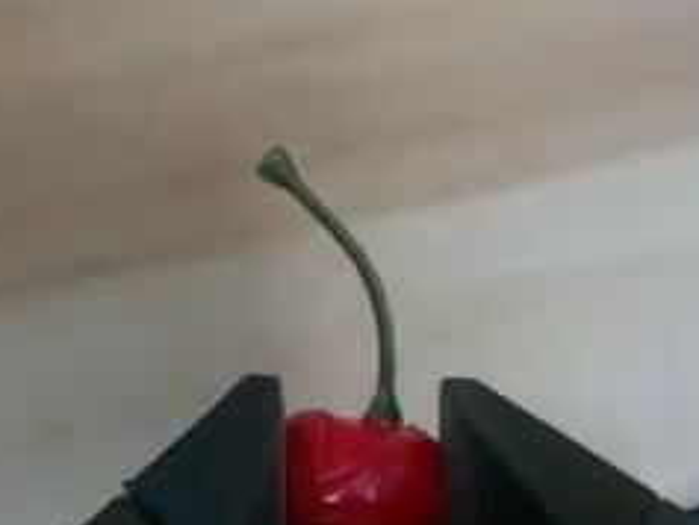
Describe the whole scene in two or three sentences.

Two dark gripper fingers reach in from the bottom of the view, with a glossy red, cherry-like fruit between them. Its thin green stem rises from the top of the fruit and curves to the left, ending in a wider tip. The background is a blurry, pale surface that looks like wood, with a tan band across the upper part and a lighter area below.

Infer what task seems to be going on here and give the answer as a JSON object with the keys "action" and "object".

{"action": "grasping or holding between two gripper fingers", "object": "red cherry-like fruit with a green stem"}

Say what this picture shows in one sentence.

A shiny red cherry-like fruit with a long, curved green stem sits between two dark gripper fingers, in front of a pale, wood-like surface.

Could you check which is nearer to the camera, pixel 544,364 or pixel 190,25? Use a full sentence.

Measured from the camera, the closer of pixel 544,364 and pixel 190,25 is pixel 190,25.

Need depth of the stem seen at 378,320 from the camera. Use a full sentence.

The distance from the camera to the stem seen at 378,320 comes out to 13.8 centimeters.

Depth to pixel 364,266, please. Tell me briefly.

The picture puts pixel 364,266 at a depth of 13.1 centimeters.

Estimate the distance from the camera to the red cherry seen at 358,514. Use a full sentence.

The camera is separated from the red cherry seen at 358,514 by 10.2 centimeters.

